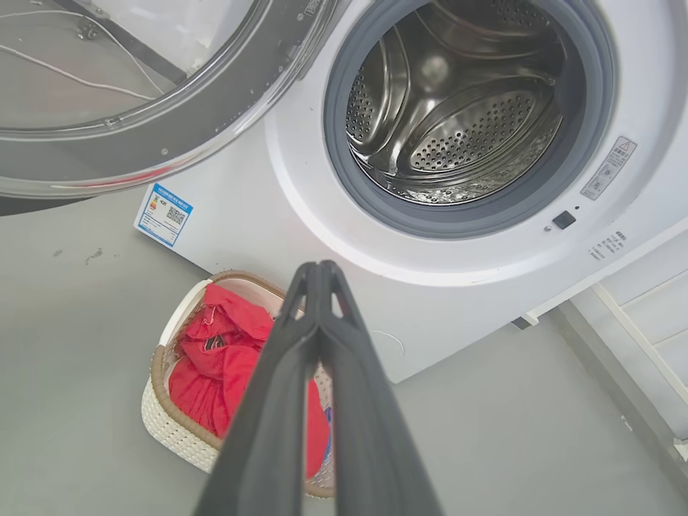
Camera-to-point <335, 233> range? A rough figure will do. Say it as you would aloud.

Fifty-six centimetres

How far away from the viewer does point <567, 360> sit? A rough figure will do. Say it as you would aloud.

One hundred forty-six centimetres

camera to point <215, 165> distance pls
A rough figure will do. Say it as you would aloud.

Fifty centimetres

Which has the lower depth value, point <675, 213> or point <624, 417>?

Point <675, 213>

From this vantage point, how far off is point <622, 433>? A rough figure will do. Say it as you would aloud.

One hundred thirty-three centimetres

